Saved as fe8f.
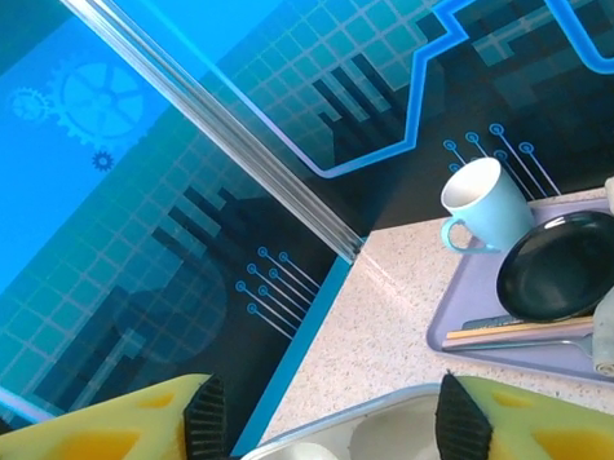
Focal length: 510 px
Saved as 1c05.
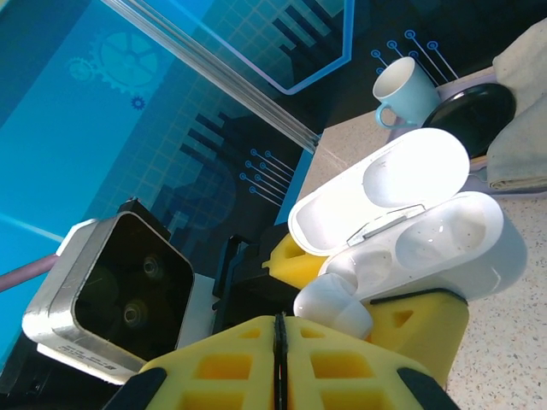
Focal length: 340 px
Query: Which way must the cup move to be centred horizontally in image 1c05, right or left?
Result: left
